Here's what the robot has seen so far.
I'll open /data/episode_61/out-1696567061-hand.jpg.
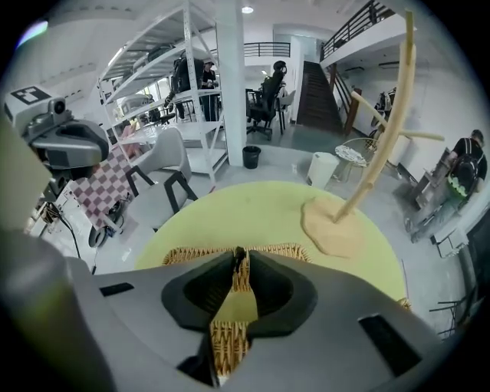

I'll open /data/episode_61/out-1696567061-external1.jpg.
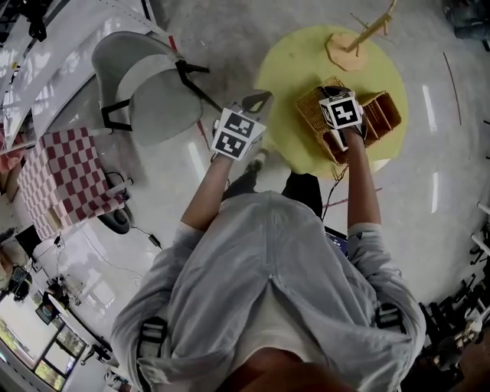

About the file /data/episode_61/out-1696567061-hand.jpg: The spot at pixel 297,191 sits one foot from the camera.
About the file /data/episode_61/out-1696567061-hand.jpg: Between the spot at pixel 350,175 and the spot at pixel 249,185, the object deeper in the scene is the spot at pixel 350,175.
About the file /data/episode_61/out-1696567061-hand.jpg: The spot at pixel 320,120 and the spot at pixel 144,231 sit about fourteen feet from each other.
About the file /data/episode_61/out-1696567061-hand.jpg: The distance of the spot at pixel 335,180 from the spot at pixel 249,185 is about six feet.
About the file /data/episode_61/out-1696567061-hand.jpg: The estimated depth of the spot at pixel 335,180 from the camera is five feet.
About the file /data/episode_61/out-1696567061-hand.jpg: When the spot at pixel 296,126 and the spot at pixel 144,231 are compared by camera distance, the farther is the spot at pixel 296,126.
